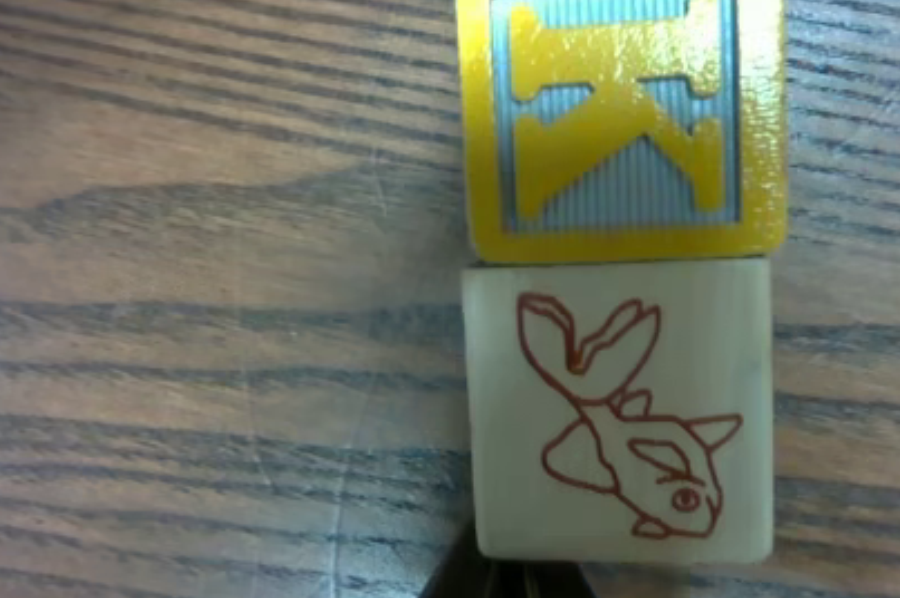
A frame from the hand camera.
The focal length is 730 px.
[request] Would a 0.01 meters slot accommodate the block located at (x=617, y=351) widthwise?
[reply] nope
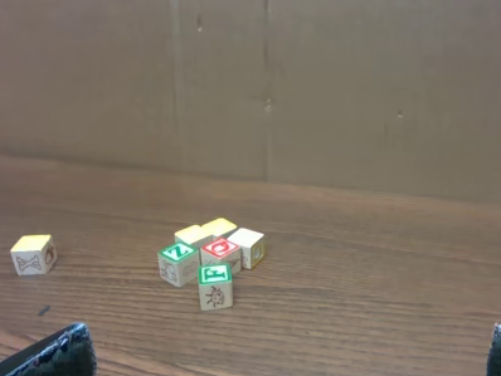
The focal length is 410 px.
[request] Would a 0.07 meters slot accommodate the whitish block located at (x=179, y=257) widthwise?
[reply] yep
